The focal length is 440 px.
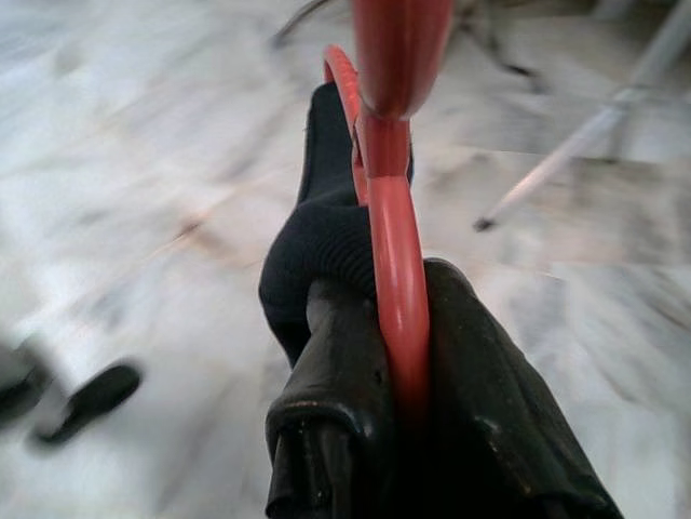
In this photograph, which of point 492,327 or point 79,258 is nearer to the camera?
point 492,327

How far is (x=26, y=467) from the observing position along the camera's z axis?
2.349 feet

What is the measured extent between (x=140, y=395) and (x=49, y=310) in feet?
0.839

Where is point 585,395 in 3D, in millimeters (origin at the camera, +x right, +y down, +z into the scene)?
(483, 288, 867)

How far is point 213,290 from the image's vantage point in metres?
0.883

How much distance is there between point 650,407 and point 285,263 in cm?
104.2

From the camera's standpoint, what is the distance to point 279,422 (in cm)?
5.6

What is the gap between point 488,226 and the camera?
99.7 cm

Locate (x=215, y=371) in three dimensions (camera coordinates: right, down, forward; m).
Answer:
(-0.242, 0.224, 0.815)

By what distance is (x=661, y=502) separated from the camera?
2.667 feet

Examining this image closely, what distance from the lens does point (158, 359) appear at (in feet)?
2.674

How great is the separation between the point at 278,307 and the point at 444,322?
0.174 feet

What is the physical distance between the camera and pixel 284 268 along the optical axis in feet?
0.335

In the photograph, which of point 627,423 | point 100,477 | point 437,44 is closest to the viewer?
point 437,44

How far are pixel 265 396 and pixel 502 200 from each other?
0.687 meters

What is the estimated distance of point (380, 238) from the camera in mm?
72

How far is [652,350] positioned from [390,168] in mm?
1080

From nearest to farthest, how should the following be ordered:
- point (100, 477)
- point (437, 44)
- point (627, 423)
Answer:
point (437, 44) → point (100, 477) → point (627, 423)

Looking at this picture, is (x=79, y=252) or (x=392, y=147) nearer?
(x=392, y=147)

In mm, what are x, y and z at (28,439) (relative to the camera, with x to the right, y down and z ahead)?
(-532, 317, 733)

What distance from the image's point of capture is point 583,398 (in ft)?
2.834

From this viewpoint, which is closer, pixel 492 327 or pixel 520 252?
pixel 492 327
